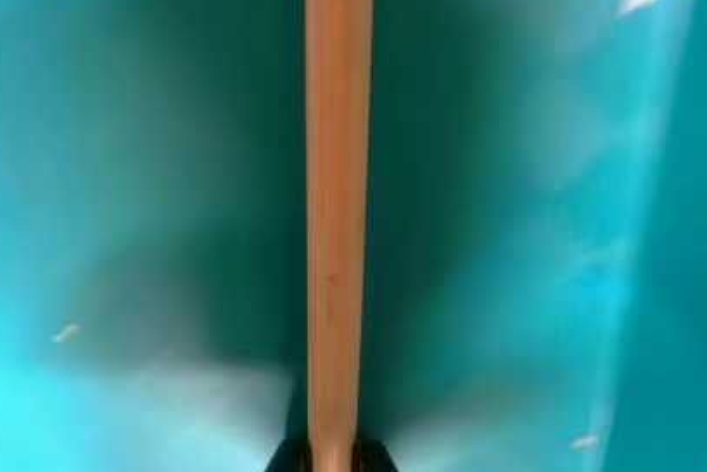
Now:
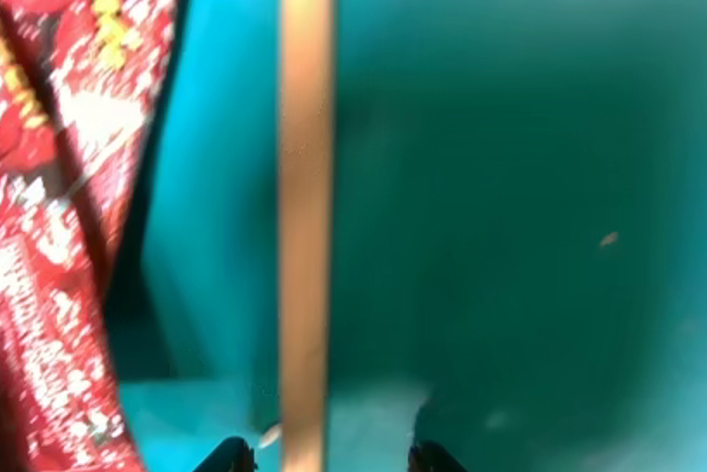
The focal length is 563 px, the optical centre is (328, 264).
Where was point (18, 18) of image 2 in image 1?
out of view
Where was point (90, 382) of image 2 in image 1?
out of view
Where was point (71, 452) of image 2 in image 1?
out of view
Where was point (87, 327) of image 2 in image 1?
out of view
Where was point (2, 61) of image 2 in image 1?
out of view
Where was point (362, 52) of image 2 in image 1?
out of view
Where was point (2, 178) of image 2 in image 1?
out of view
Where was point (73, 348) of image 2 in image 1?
out of view
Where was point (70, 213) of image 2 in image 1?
out of view
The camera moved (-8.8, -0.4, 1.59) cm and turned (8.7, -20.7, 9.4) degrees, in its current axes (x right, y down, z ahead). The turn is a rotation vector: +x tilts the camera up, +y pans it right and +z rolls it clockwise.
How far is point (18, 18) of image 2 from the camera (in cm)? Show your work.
Match in image 1: out of view, so can't triangulate
Estimated depth: about 7.4 cm
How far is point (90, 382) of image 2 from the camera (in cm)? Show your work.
Match in image 1: out of view, so can't triangulate
Estimated depth: about 8.5 cm
